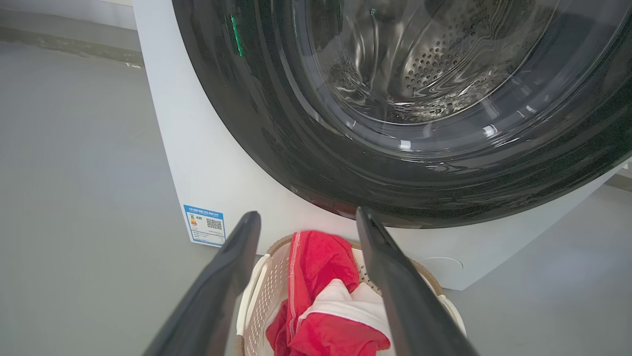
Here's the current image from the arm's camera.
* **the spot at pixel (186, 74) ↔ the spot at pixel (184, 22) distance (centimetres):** 5.6
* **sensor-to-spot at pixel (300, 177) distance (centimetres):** 27.4
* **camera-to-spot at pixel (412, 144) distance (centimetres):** 28.5
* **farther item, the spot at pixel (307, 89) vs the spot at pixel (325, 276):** spot at pixel (325, 276)
